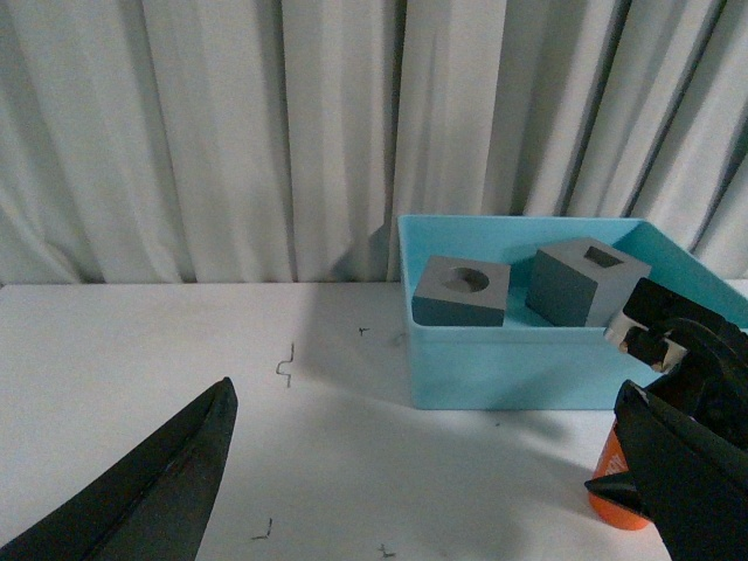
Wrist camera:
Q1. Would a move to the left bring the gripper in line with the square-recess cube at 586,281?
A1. no

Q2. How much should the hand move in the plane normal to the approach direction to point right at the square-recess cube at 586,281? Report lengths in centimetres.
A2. right by 21.6 cm; down by 17.1 cm

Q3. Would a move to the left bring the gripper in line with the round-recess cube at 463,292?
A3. no

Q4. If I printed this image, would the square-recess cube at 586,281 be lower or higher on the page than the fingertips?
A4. higher

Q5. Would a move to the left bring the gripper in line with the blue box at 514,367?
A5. no

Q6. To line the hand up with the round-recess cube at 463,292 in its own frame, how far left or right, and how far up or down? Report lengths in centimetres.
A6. right by 7.9 cm; down by 16.3 cm

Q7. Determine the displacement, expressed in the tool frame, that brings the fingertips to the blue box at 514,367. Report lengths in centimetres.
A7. right by 11.4 cm; down by 19.3 cm; forward by 23.7 cm

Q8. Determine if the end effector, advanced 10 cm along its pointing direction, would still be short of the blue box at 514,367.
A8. yes

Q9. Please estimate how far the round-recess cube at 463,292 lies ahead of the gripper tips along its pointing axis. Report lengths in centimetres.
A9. ~31.4 cm

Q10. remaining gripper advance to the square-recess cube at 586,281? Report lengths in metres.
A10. ~0.351 m

